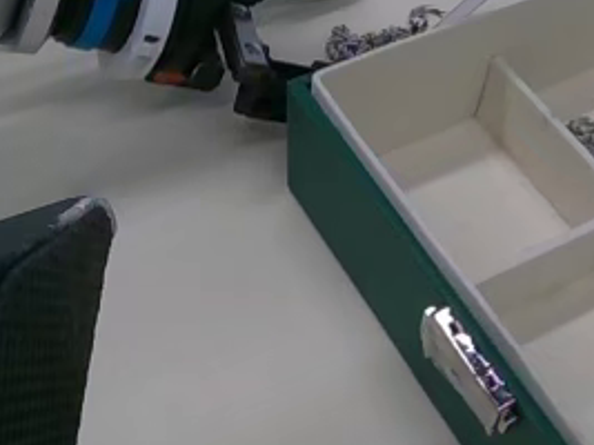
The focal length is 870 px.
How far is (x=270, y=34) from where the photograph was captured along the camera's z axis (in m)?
0.382

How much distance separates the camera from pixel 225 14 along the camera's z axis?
1.031 feet

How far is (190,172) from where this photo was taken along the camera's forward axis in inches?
13.20

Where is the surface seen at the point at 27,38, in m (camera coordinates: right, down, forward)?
(-0.092, -0.063, 0.297)

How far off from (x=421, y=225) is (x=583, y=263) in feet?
0.257

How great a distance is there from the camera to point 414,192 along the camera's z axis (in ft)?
1.069

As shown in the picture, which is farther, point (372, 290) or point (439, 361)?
point (372, 290)

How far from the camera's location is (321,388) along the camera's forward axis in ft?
0.924

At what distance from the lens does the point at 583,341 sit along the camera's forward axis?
0.288 m

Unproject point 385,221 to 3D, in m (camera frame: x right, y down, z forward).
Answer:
(0.027, 0.000, 0.259)

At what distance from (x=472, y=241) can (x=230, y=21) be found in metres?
0.119

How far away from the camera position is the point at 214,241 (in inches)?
12.44

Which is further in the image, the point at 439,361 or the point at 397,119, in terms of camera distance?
the point at 397,119

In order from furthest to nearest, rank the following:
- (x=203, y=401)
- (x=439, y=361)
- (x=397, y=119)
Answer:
1. (x=397, y=119)
2. (x=203, y=401)
3. (x=439, y=361)

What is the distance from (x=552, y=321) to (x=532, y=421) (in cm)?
8.0

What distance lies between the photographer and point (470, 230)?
1.036ft
